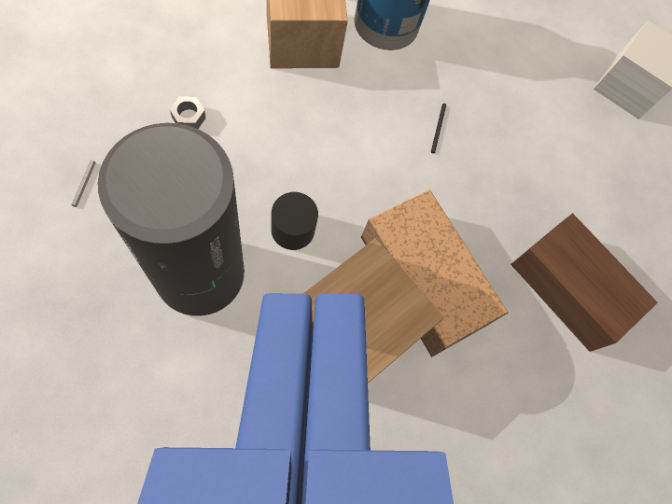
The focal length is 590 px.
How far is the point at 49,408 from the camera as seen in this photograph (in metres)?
0.326

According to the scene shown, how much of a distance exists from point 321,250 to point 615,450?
0.213m

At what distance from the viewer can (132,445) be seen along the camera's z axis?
0.324m

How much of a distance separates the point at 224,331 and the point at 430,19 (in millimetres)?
276

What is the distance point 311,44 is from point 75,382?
25.4 cm

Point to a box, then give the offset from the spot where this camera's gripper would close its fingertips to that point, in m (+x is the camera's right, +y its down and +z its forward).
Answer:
(437, 268), offset (0.064, -0.008, 0.207)

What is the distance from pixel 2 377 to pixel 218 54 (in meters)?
0.246

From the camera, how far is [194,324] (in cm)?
35.0

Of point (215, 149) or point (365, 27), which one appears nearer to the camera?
point (215, 149)

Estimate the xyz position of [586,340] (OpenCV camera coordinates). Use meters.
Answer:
(0.155, 0.054, 0.366)

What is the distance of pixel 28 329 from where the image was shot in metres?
0.338

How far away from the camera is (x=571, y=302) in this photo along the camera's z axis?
35.5cm

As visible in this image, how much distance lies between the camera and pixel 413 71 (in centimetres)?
42.6

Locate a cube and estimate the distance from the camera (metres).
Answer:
[306,33], 0.381 metres

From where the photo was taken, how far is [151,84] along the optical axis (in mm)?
399

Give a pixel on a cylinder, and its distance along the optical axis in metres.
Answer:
(293, 220), 0.349 metres

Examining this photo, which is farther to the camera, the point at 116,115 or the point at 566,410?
the point at 116,115

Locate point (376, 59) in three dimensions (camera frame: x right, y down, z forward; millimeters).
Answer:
(29, -138, 426)

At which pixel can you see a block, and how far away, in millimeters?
(385, 303), 308 millimeters

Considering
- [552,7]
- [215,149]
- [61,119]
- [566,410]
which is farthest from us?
[552,7]

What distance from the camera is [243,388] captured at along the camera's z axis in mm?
341

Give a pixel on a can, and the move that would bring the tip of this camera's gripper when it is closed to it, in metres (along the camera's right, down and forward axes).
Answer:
(176, 214), offset (-0.057, -0.032, 0.093)

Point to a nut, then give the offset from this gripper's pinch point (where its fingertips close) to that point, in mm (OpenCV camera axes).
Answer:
[188,105], offset (-93, -114, 255)
